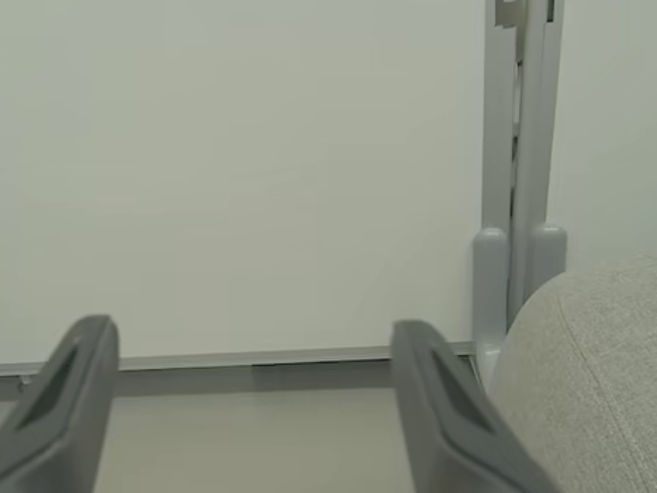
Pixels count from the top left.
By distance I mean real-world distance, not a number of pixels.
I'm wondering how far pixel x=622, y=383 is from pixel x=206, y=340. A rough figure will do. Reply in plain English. I get 61 cm.
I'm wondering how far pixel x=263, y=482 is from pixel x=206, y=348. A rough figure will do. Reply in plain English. I get 21 cm.
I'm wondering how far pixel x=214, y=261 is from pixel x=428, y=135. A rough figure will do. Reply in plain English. I get 30 cm.
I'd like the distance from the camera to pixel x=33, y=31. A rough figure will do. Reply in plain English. Somewhere near 76 cm.
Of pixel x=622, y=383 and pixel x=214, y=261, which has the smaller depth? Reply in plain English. That would be pixel x=622, y=383.
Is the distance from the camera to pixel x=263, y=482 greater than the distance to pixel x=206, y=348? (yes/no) No
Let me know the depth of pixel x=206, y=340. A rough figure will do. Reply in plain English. 92 cm or so.
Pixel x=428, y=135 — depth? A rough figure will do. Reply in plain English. The depth is 81 cm.
